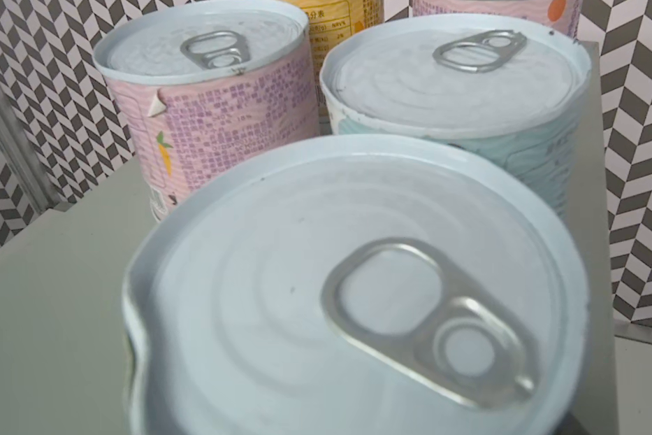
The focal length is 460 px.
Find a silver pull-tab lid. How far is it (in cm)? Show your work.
Position in the image: (205, 49)
Edge pixels: (185, 56), (247, 43)
Apparent size = sqrt((247 - 185)^2 + (56 - 43)^2) = 63 px
True size: about 2.1 cm
Distance = focal length * true size / apparent size = 460 * 2.1 / 63 = 15.3 cm
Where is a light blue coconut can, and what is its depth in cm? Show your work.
Position in the image: (476, 81)
Edge pixels: (339, 44), (575, 127)
Apparent size = sqrt((575 - 339)^2 + (127 - 44)^2) = 250 px
True size: about 7.1 cm
Distance = focal length * true size / apparent size = 460 * 7.1 / 250 = 13.1 cm
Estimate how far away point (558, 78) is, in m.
0.125
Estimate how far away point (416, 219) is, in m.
0.082
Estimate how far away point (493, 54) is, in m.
0.138
